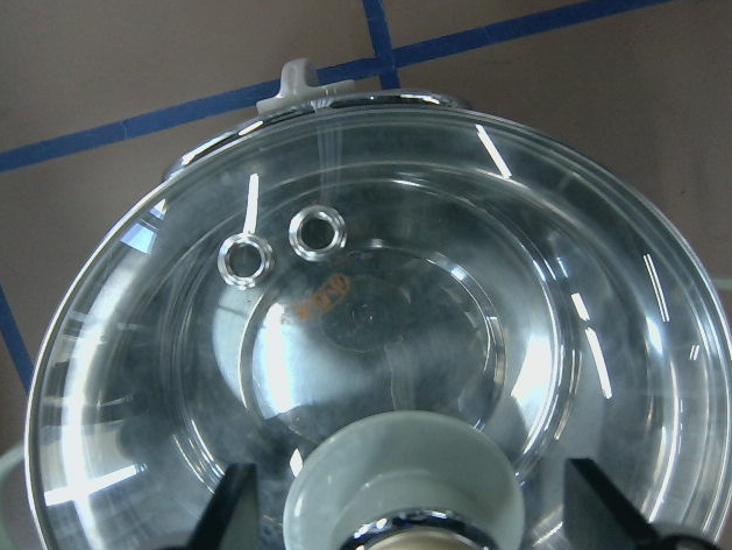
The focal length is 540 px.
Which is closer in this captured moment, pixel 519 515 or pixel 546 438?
pixel 519 515

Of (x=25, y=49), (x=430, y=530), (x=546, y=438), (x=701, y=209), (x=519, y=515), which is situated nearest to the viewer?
(x=430, y=530)

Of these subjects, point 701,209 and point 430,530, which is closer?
point 430,530

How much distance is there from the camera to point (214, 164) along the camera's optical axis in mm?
164

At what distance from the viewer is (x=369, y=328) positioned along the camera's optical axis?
260 millimetres

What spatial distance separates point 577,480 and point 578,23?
0.242m

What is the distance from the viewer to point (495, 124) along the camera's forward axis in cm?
16.7

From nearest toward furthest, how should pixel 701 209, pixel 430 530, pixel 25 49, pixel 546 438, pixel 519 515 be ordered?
pixel 430 530
pixel 519 515
pixel 546 438
pixel 25 49
pixel 701 209

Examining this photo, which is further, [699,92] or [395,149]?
[699,92]

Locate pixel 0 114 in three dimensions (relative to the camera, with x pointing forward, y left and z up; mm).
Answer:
(279, 190, 83)

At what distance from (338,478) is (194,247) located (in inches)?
3.63

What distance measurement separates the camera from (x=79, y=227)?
294 mm

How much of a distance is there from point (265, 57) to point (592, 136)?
0.596 ft

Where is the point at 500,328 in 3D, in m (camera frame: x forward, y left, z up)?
(0.257, -0.065, -0.025)

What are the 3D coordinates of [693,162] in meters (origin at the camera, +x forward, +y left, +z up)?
(0.300, -0.185, 0.063)

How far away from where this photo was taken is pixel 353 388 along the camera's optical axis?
0.266m

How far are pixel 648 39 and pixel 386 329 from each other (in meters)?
0.210

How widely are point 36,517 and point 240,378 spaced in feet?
0.332

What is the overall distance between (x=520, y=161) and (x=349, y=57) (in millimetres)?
147

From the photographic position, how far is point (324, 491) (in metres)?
0.145

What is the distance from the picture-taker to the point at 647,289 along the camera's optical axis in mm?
183

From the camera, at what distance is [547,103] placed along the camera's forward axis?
290 millimetres

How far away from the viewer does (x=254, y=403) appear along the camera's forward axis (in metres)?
0.264
